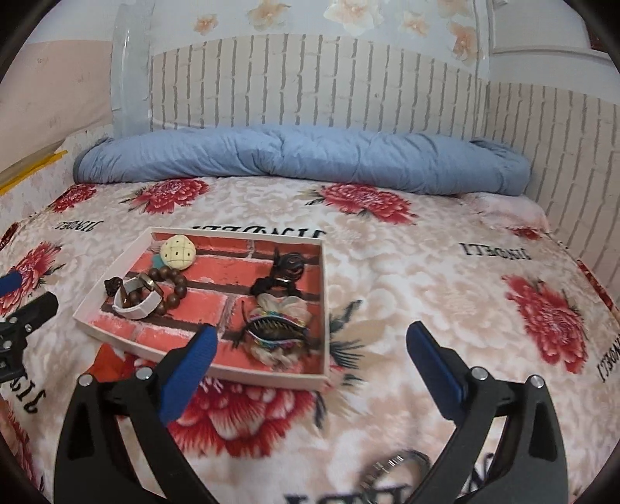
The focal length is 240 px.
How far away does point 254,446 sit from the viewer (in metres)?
0.157

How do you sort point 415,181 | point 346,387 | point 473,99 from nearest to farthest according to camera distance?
point 346,387, point 415,181, point 473,99

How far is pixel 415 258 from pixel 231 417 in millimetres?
384

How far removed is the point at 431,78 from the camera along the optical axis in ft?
2.746

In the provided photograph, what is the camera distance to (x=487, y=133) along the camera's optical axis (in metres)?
0.909

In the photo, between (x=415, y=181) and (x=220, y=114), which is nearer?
(x=415, y=181)

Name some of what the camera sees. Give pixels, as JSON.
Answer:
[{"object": "metal bracelet", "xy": [388, 466]}]

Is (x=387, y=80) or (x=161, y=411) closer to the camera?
(x=161, y=411)

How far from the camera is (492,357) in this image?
23.0cm

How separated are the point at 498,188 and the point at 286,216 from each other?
0.764m

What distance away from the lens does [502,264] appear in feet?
1.378

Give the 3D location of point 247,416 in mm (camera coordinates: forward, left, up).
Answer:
(183, 61, -154)

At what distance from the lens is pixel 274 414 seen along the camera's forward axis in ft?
0.622

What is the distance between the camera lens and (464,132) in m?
0.983

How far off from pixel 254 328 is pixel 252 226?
274 mm

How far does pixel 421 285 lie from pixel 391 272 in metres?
0.053

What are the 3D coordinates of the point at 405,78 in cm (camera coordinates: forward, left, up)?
(85.8, -46.0, 85.0)

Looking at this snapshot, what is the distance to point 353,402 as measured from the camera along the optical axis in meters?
0.205
